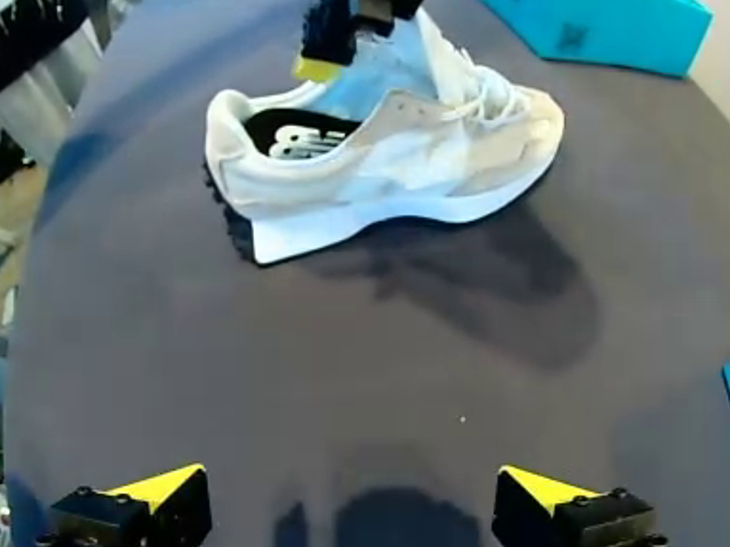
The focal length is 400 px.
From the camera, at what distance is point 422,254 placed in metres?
0.296

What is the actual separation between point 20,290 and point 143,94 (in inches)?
11.70

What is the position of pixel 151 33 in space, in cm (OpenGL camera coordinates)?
(-37.2, 44.9, -55.5)

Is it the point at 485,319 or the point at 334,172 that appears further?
the point at 485,319

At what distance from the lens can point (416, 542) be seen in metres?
0.202

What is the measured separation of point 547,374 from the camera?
24.8 centimetres

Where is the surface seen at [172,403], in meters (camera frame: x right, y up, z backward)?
(-0.137, -0.089, -0.251)

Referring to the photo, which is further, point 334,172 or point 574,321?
point 574,321

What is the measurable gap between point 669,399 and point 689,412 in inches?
0.95

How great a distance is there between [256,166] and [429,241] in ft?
0.457

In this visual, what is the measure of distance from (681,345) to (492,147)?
220 millimetres

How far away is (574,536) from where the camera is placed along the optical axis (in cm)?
5.9

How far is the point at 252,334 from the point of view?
273mm

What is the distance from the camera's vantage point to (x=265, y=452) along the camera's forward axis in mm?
233

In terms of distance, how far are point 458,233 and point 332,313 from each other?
11.4cm

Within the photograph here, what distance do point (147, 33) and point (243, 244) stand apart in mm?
574

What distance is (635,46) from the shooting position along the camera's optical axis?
0.400m

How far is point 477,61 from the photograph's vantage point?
1.384 feet

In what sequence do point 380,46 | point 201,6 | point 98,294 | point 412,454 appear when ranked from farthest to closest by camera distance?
point 201,6
point 98,294
point 380,46
point 412,454

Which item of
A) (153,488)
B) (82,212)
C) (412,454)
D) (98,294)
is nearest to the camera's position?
(153,488)

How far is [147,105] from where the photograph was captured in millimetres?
428

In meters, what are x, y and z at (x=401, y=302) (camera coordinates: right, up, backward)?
(0.025, -0.020, -0.279)

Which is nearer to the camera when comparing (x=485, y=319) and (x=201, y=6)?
(x=485, y=319)
